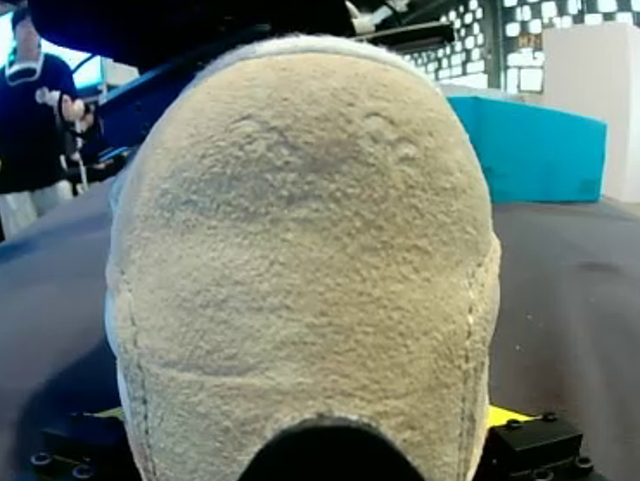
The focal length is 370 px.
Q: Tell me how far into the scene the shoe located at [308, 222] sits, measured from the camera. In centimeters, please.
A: I'd estimate 5.6 centimeters.
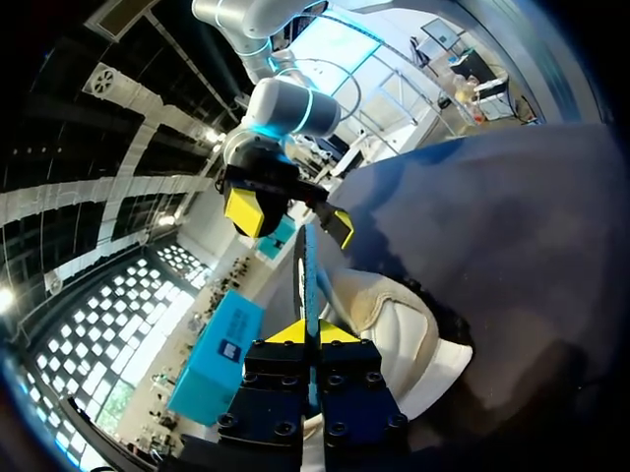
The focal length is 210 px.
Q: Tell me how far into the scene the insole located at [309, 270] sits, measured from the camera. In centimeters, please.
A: I'd estimate 11.4 centimeters.
